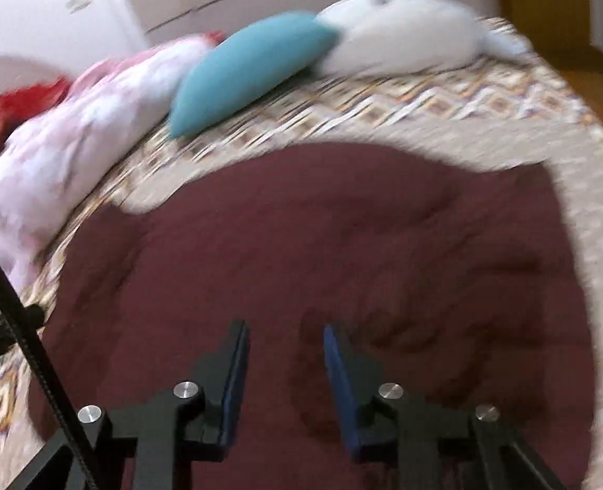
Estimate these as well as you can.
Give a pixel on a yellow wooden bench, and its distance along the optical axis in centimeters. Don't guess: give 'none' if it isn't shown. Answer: none
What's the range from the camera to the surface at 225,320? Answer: 20.0 centimeters
